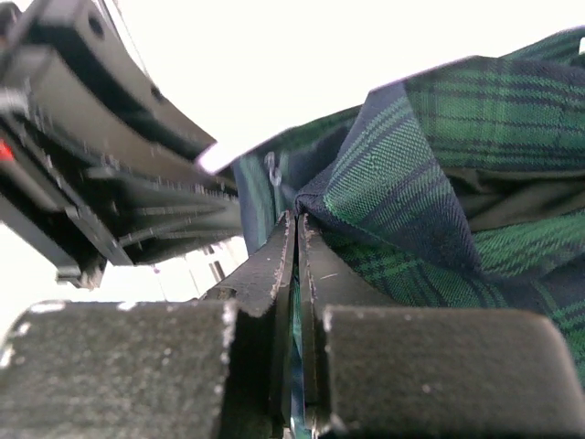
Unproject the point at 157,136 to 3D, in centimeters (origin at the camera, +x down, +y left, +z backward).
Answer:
(-4.1, 6.7, -16.8)

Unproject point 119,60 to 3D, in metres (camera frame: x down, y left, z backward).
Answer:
(-0.067, 0.075, -0.147)

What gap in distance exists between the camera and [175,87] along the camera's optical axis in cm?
39.8

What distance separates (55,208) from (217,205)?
66 mm

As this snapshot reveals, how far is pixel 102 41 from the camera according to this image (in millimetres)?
138

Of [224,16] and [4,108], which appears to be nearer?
[4,108]

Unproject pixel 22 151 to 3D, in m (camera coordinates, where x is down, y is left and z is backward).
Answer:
(-0.022, 0.086, -0.109)

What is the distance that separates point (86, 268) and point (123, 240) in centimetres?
2.0

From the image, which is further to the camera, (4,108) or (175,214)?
(175,214)

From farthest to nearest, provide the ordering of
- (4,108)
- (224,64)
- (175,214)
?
(224,64) > (175,214) > (4,108)

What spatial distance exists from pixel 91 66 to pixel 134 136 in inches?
1.21

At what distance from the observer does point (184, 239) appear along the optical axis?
0.555 feet

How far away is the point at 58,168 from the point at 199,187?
61 mm

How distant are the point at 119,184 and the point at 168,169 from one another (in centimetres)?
2.7

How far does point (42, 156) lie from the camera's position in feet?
0.36

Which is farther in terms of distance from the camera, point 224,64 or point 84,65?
point 224,64

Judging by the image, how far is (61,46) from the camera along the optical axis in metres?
0.13

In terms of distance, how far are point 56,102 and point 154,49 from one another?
15.29 inches

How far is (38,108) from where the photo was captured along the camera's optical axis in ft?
0.35

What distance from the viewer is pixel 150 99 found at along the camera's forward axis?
0.16m

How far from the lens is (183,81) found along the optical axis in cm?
40.0

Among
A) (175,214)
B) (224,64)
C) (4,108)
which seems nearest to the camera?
(4,108)

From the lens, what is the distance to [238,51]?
0.39 meters
